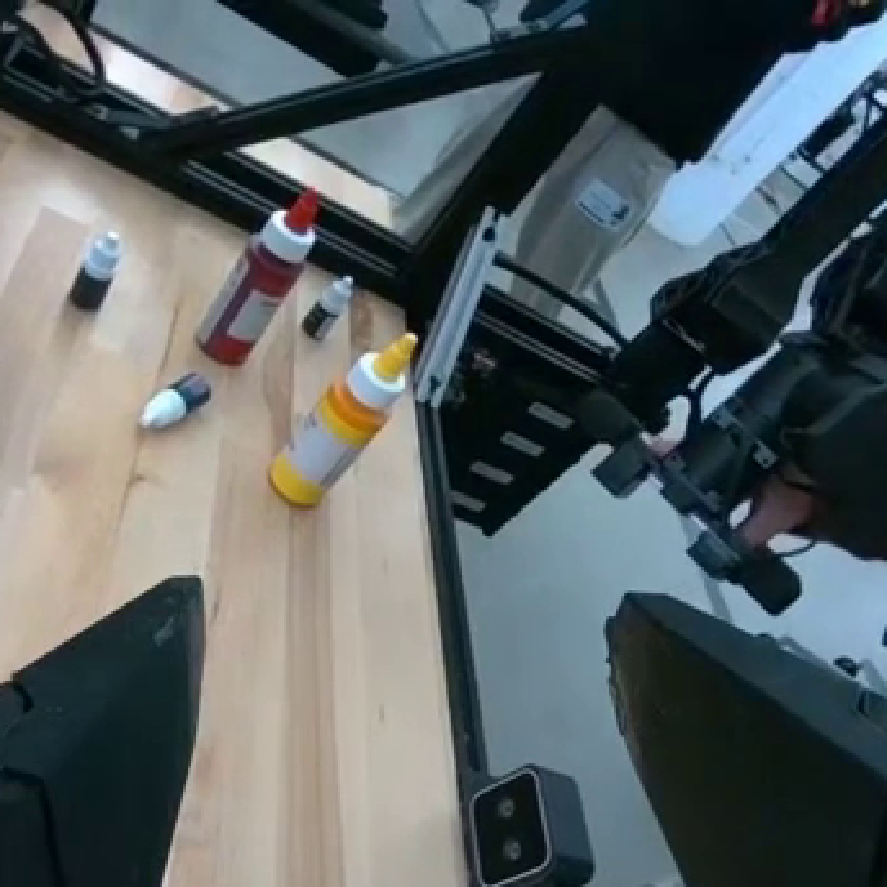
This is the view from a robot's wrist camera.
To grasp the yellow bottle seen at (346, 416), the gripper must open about 33mm.
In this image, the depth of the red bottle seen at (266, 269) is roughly 465mm.
